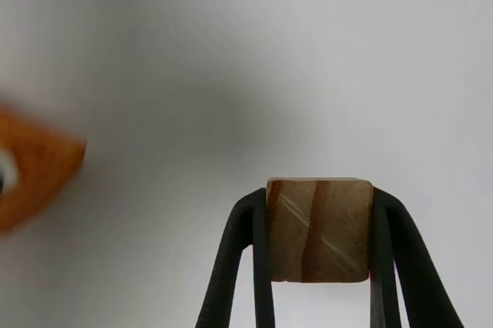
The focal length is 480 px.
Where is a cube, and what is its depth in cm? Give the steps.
Position in the image: (320, 229)
Edge pixels: (319, 178), (319, 282)
Apparent span = 282 − 178 = 104 px
True span ≈ 2.8 cm
Distance from the camera = focal length × true span ÷ apparent span = 480 × 2.8 ÷ 104 = 12.9 cm
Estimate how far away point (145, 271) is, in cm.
24.6
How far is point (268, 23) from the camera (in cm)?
25.0
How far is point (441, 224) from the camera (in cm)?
27.2
